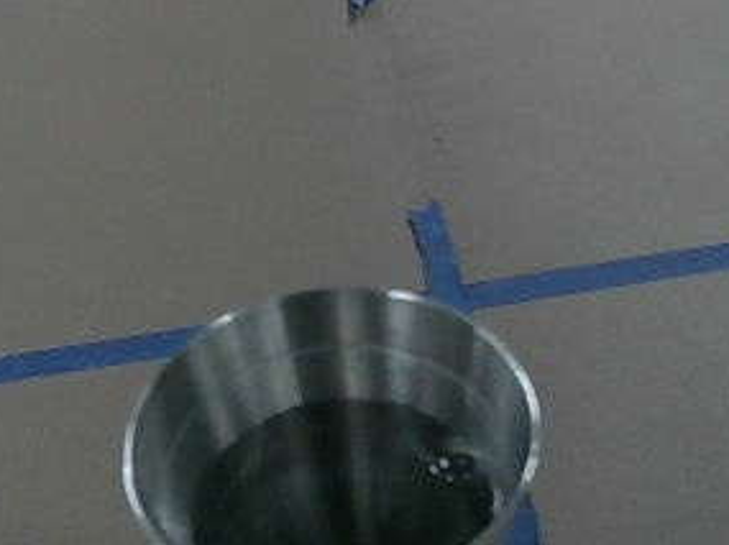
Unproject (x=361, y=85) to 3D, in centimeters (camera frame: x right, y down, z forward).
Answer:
(-0.1, -6.1, 39.6)

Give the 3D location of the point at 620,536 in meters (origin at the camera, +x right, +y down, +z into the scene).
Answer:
(0.056, 0.058, 0.260)

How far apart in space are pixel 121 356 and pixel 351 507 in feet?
0.55

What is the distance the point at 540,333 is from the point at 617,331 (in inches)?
0.77

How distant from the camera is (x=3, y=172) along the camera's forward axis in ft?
1.23

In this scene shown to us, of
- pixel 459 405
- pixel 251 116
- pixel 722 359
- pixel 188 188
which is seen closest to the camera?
pixel 459 405

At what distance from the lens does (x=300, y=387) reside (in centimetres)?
15.6

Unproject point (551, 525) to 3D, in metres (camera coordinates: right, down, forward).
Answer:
(0.042, 0.056, 0.263)

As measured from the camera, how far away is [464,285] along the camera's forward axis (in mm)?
322

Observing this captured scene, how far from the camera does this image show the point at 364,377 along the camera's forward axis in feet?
0.51

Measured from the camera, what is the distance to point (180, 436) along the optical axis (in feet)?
0.48

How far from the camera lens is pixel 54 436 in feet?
0.96

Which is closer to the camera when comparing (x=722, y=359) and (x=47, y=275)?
(x=722, y=359)

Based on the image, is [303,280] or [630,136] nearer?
[303,280]

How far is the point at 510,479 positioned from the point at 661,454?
14.7 centimetres

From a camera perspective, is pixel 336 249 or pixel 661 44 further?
pixel 661 44

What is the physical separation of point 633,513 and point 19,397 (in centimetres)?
15.5

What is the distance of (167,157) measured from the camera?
1.231 feet

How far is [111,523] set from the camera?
10.68 inches

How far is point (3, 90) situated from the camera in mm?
410

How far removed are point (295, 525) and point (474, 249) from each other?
0.18 m

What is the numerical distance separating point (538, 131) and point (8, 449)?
7.27 inches

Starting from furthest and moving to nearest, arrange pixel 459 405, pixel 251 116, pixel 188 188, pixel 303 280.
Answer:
pixel 251 116 > pixel 188 188 > pixel 303 280 > pixel 459 405
